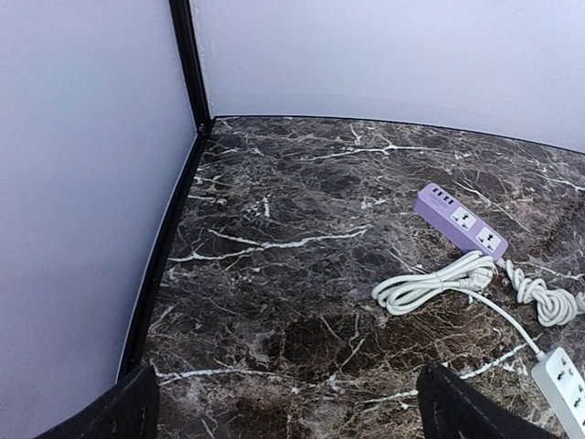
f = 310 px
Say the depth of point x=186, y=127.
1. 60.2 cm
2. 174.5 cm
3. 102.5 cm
1
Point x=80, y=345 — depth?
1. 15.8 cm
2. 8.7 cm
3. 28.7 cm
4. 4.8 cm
3
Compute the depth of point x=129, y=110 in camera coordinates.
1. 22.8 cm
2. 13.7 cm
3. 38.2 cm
3
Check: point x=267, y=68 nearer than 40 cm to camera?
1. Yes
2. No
2
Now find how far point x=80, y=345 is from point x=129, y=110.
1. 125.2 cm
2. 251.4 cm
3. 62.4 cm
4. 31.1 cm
4
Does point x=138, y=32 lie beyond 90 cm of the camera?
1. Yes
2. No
2
